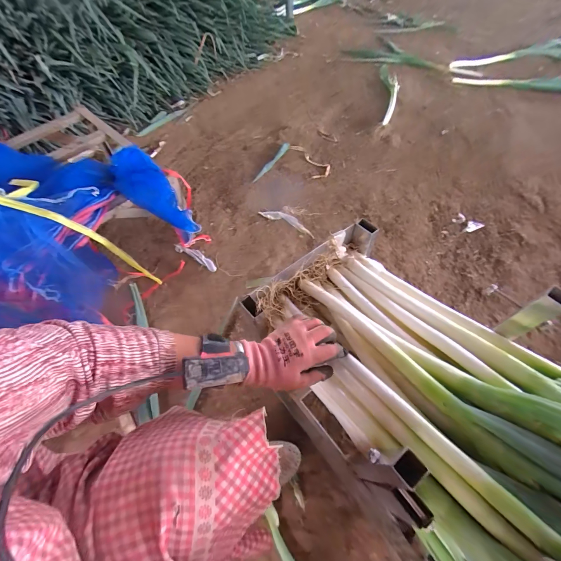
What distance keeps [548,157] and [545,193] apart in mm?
200

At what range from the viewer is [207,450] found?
0.25 metres

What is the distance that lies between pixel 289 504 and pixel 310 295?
451 mm

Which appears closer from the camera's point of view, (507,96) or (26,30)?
(26,30)

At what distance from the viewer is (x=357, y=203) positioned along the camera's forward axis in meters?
1.04

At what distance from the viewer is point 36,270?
599 millimetres

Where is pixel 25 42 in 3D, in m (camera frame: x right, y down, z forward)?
(-0.963, -0.898, 1.060)

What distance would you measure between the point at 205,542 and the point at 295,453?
0.40 metres

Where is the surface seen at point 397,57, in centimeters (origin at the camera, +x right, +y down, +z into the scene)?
(60.0, -114.8, 144.4)

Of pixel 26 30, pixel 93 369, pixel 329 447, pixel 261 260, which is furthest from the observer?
pixel 26 30

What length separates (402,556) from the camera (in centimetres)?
39.2

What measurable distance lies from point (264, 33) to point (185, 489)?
206.7 cm

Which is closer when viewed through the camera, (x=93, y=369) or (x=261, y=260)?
(x=93, y=369)

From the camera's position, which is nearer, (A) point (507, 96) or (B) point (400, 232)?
(B) point (400, 232)

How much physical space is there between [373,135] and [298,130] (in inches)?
12.74

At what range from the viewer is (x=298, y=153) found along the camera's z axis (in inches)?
46.20

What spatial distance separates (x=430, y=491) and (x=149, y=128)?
5.336ft

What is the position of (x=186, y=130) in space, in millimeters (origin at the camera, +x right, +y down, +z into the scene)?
(-433, -695, 1297)

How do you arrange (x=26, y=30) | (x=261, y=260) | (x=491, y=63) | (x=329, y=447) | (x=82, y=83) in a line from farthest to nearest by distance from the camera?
1. (x=491, y=63)
2. (x=82, y=83)
3. (x=26, y=30)
4. (x=261, y=260)
5. (x=329, y=447)

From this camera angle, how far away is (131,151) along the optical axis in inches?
29.15

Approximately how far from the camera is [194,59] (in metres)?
1.31

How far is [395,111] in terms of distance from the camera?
1.27 metres

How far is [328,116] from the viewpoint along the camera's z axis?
52.05 inches
